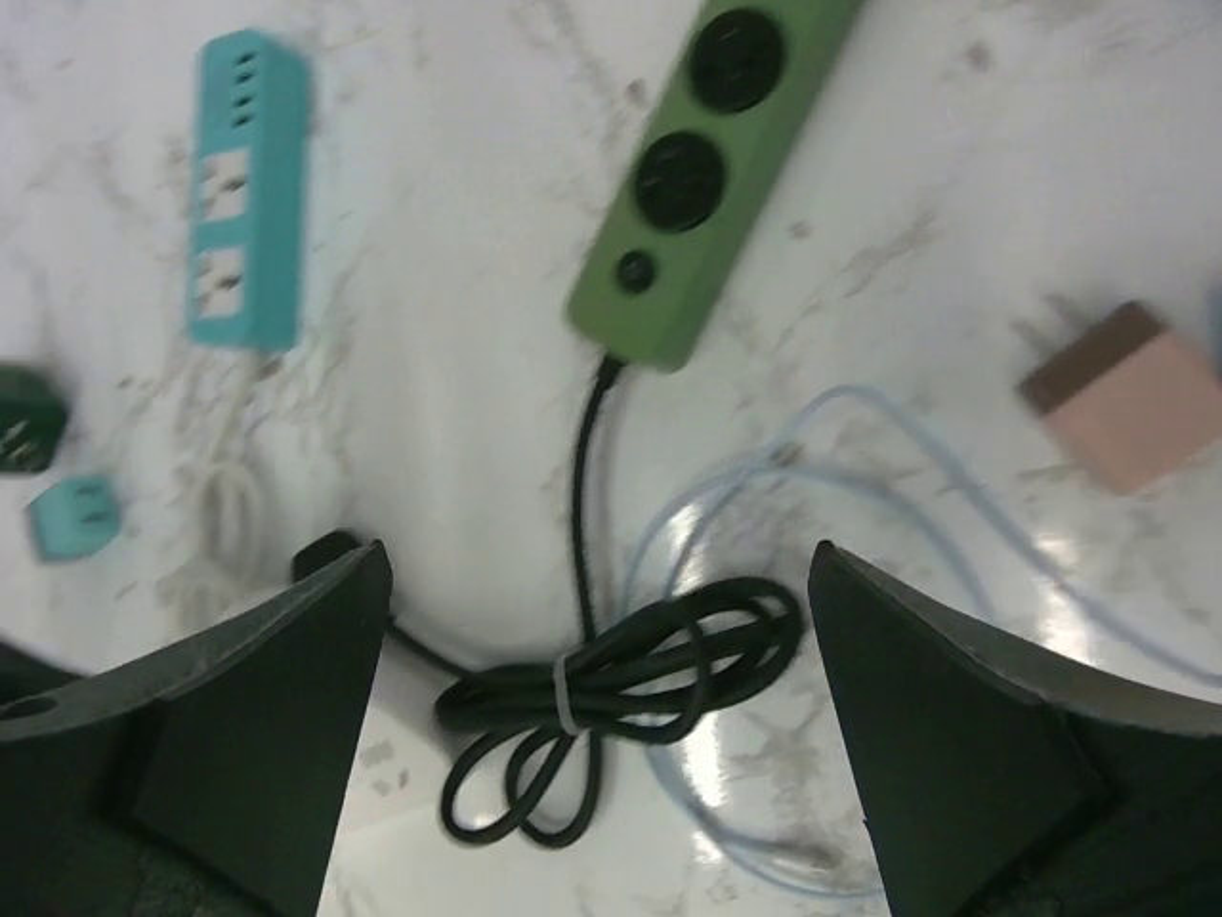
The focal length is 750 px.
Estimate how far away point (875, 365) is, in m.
0.27
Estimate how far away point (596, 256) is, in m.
0.28
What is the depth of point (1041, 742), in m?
0.07
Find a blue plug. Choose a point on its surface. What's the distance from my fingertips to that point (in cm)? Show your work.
Where the fingertips would meet: pixel (597, 564), depth ≈ 14.9 cm
Blue plug: pixel (252, 128), depth ≈ 36.8 cm
Forward = object depth − fingertip depth = 36.8 − 14.9 = 21.9 cm
Right of the fingertips ≈ -17.5 cm
Down from the fingertips ≈ -18.6 cm
Straight-line distance = √(forward² + right² + down²) = √(21.9² + (-17.5)² + (-18.6)²) = 33.6 cm
